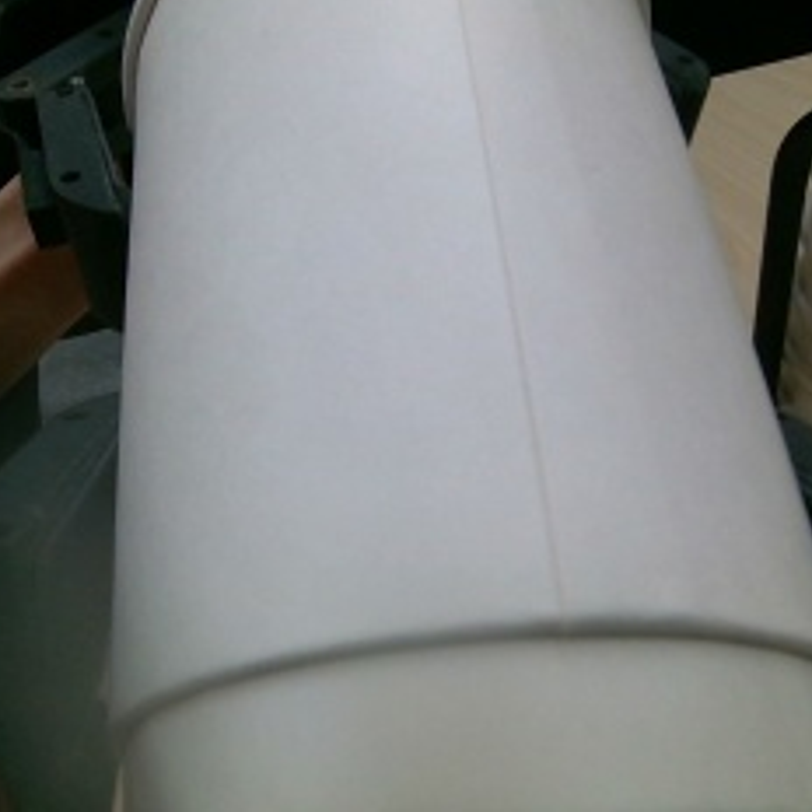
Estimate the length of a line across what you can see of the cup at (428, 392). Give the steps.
Physical size: about 5.7 cm
Endpoints: (124, 392), (768, 392)
Apparent size = 768 - 124 = 644 px
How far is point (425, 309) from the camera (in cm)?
5.7
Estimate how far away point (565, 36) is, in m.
0.072
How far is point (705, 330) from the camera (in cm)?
6.4
